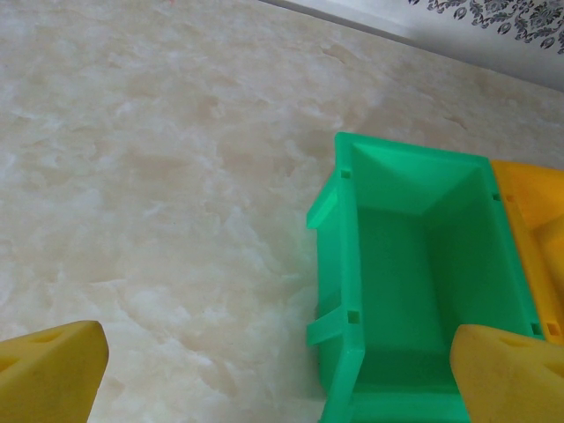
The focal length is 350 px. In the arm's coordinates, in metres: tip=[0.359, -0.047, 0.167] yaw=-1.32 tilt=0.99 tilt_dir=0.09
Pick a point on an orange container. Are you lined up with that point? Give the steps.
Orange container: pixel (531, 189)
Going straight down, the gripper lands at: (222, 381)
Gap right in the picture ≈ 0.227 m
Gap up in the picture ≈ 0.138 m
Picture right, in the arm's axes = (cos(yaw), sin(yaw)) = (cos(-1.32), sin(-1.32)) = (0.248, -0.969)
Picture up, in the arm's axes = (-sin(yaw), cos(yaw)) = (0.969, 0.248)
Move = gap right × picture right + gap up × picture up = 0.227 × (0.248, -0.969) + 0.138 × (0.969, 0.248) = (0.190, -0.186) m
Goal = tip + move = (0.359, -0.047) + (0.190, -0.186) = (0.549, -0.233) m
Length of the move = √(0.190² + (-0.186)²) = 0.266 m
Lined up (within 0.02 m)? 0.266 ≥ 0.02, so no
